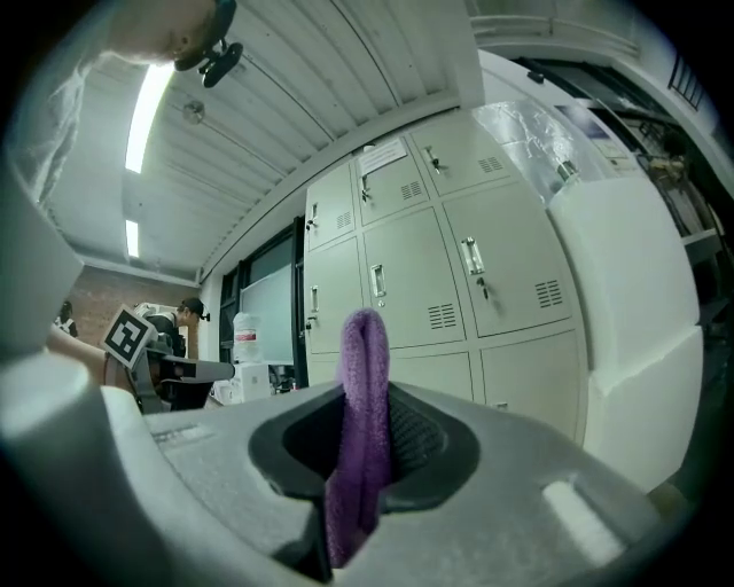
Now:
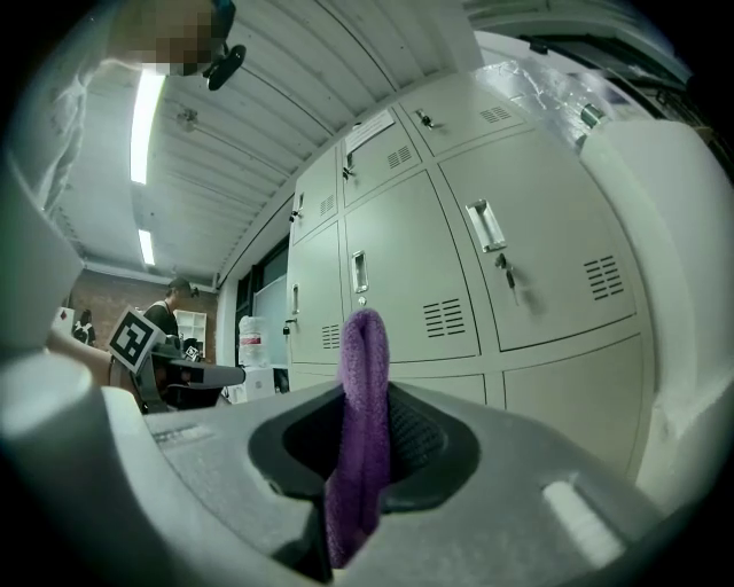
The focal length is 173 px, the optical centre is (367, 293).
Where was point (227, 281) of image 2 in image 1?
[212, 276]
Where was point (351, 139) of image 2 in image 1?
[365, 160]
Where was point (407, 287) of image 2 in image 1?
[416, 294]
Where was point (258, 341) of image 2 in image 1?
[253, 337]
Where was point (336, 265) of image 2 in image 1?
[356, 273]
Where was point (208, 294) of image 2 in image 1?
[190, 288]
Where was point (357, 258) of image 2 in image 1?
[376, 270]
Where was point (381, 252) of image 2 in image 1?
[396, 267]
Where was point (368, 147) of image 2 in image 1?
[383, 173]
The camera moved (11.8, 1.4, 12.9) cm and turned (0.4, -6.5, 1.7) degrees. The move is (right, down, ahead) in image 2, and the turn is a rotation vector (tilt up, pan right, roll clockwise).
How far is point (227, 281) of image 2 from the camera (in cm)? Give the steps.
Match in image 1: (212, 276)
Lens distortion: too large to triangulate
Estimated depth ≈ 353.0 cm
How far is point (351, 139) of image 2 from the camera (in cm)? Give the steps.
Match in image 1: (365, 160)
Lens distortion: too large to triangulate
Estimated depth ≈ 57.6 cm
